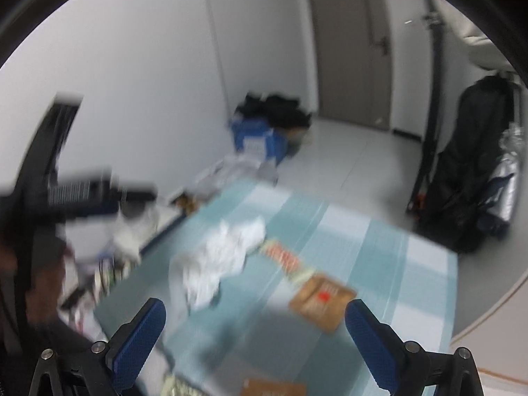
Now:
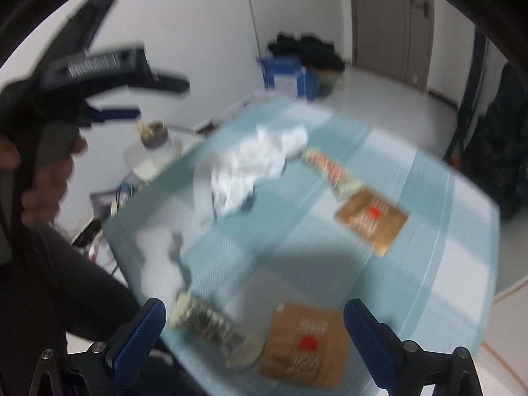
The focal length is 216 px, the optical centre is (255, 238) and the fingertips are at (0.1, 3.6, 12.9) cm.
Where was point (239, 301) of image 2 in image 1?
[213, 380]
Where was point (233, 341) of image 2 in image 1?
out of view
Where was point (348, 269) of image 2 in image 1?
[301, 349]
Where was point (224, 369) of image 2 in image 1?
out of view
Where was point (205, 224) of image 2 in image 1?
[181, 316]
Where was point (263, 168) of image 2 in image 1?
[226, 265]
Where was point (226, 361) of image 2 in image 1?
out of view
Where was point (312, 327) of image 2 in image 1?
out of view
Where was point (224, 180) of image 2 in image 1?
[194, 278]
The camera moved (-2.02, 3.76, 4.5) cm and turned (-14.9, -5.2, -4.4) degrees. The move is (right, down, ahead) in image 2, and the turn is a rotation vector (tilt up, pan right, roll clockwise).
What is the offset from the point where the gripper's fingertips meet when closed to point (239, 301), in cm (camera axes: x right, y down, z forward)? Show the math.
Match in image 1: (213, 380)
Lens distortion: too large to triangulate
Depth by eye: about 17.1 cm
Right of the camera: about -1.3 cm
Down from the camera: about 5.2 cm
Offset = (right, down, depth) - fingertips = (-1.3, 5.2, 17.1) - (0.1, 3.6, 12.9) = (-1.4, 1.6, 4.2) cm
Between the fingers? no
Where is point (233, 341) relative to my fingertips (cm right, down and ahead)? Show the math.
Match in image 1: out of view, so can't triangulate
Depth by eye: about 14.6 cm
Right of the camera: about -1.6 cm
Down from the camera: about 7.6 cm
Offset = (right, down, depth) - fingertips = (-1.6, 7.6, 14.6) - (0.1, 3.6, 12.9) = (-1.7, 4.0, 1.7) cm
Between the fingers? no
